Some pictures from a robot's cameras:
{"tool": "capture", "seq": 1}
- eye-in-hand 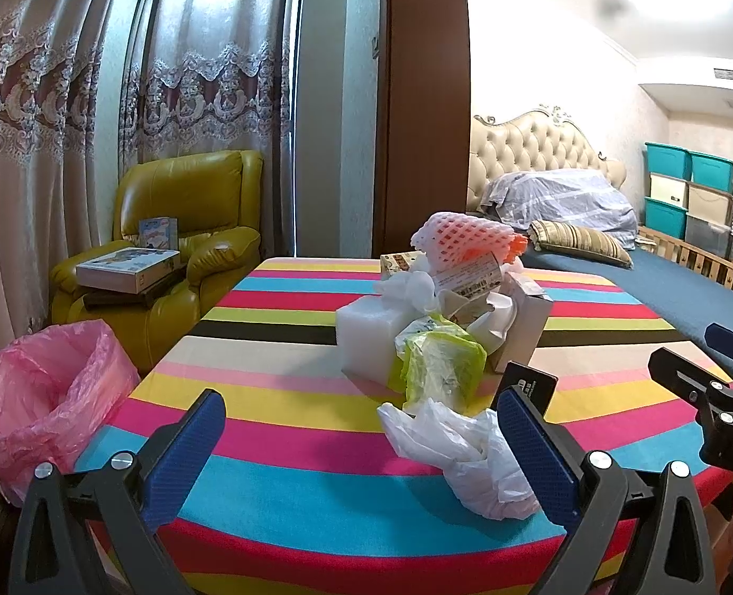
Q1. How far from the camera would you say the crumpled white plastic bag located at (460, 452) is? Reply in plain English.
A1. About 0.170 m from the camera.

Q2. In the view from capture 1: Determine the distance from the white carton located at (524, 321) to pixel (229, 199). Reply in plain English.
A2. The distance is about 1.484 m.

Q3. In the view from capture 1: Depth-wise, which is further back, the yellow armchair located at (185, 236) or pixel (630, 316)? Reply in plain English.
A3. The yellow armchair located at (185, 236) is the more distant one.

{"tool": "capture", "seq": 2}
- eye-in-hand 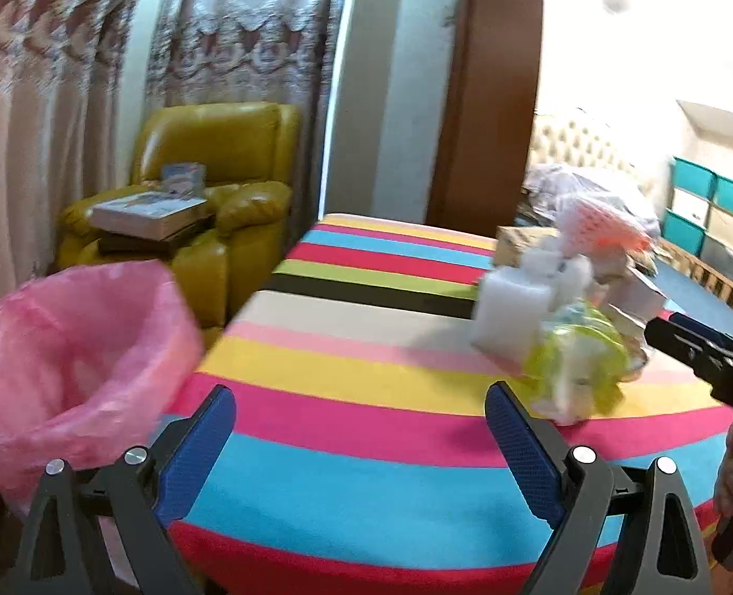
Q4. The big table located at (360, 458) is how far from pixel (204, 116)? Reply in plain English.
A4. I'd say 1.600 m.

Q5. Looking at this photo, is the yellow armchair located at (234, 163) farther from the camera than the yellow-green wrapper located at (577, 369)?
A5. Yes

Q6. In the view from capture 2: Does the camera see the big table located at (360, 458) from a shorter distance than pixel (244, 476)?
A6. No

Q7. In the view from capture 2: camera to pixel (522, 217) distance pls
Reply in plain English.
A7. That's 1.735 m.

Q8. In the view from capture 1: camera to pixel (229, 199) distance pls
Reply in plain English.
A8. 1.424 m.

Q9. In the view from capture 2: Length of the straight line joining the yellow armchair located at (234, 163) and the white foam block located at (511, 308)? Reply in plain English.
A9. I'd say 1.419 m.

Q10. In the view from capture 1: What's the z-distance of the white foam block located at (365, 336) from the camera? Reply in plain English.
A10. The white foam block located at (365, 336) sits about 0.285 m away.

